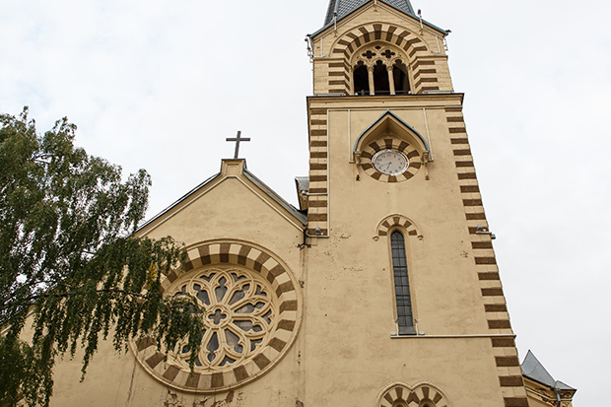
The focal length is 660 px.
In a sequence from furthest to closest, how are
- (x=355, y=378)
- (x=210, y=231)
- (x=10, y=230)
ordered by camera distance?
(x=210, y=231)
(x=355, y=378)
(x=10, y=230)

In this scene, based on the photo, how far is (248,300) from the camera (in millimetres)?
15080

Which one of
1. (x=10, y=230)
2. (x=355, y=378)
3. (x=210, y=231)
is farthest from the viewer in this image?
(x=210, y=231)

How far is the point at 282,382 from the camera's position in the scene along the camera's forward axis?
44.1 feet

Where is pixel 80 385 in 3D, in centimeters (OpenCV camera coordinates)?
(-454, 367, 1347)

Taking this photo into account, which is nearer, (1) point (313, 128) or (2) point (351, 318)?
(2) point (351, 318)

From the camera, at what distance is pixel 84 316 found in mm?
10245

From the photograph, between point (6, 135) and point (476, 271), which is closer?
point (6, 135)

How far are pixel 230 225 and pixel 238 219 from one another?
0.27m

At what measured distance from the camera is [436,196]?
54.2 ft

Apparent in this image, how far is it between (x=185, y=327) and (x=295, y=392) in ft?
11.6

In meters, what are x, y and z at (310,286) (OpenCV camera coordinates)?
(0.13, 1.86, 14.90)

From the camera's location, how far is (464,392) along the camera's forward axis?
43.1 feet

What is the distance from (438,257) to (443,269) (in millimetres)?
352

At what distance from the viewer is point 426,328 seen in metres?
14.2

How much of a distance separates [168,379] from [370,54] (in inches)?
494

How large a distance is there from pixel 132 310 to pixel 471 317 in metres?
7.28

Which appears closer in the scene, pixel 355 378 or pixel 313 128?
pixel 355 378

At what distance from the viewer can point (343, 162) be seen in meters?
17.5

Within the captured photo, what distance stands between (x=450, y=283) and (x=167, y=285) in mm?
6502

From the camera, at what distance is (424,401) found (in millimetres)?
13153

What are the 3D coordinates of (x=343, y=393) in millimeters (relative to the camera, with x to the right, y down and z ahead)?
(766, 3791, 13244)

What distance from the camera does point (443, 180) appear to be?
16874mm
